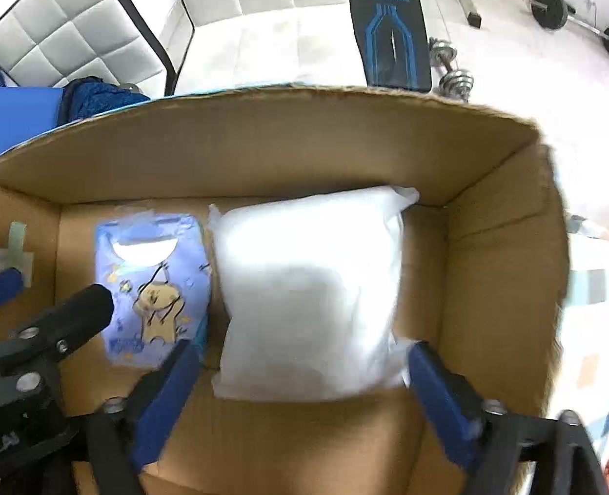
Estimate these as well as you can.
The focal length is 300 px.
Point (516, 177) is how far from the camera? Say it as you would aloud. Nine centimetres.
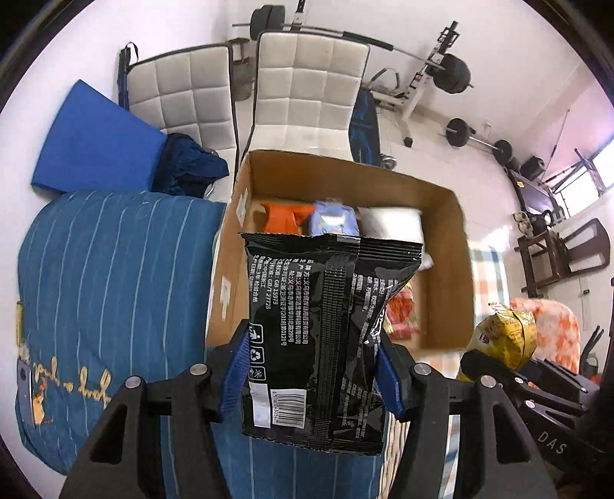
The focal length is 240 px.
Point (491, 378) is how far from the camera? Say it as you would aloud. Six centimetres.
